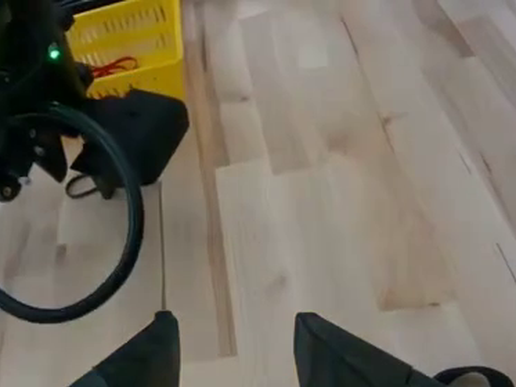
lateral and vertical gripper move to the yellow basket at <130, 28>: Left: 0.08 meters, up: 0.11 meters
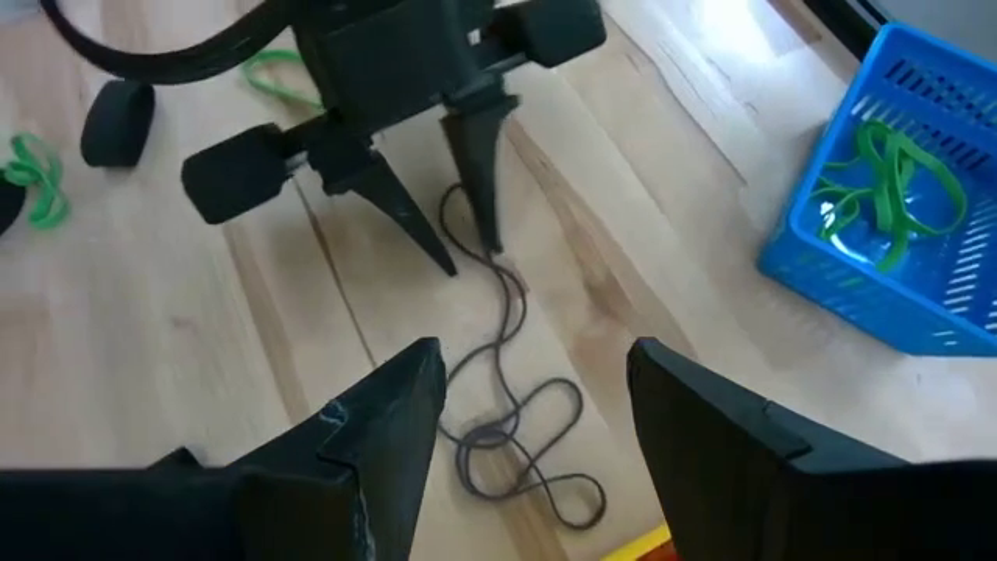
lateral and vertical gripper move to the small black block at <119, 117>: Left: 0.21 meters, up: 0.04 meters
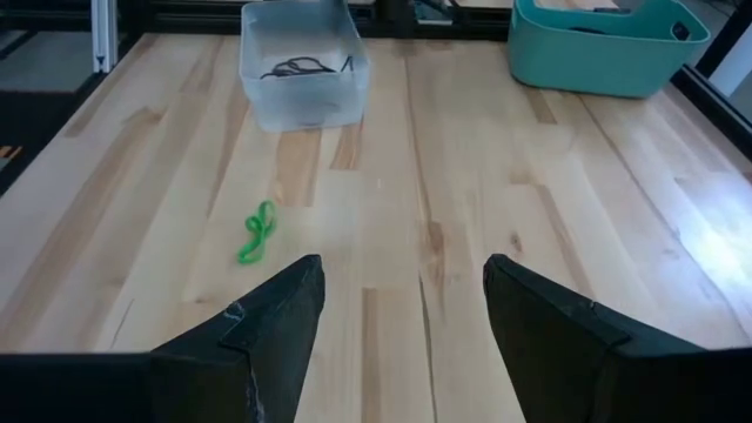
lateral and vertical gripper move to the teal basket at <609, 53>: Right: 0.25 meters, up: 0.07 meters
